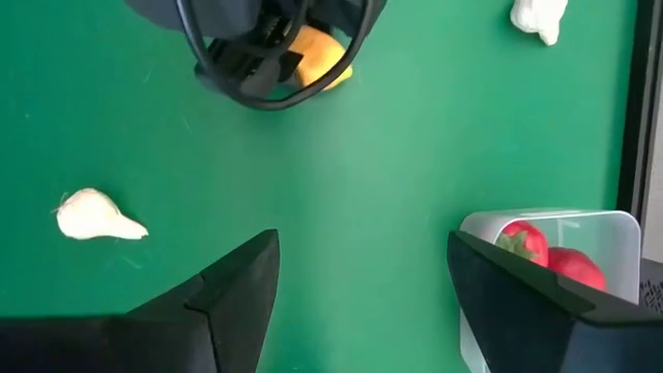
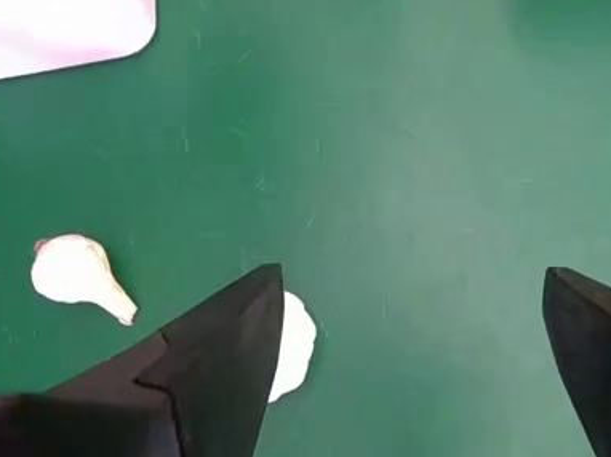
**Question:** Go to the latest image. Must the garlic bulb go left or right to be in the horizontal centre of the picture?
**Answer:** right

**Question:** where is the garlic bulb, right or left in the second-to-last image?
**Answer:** left

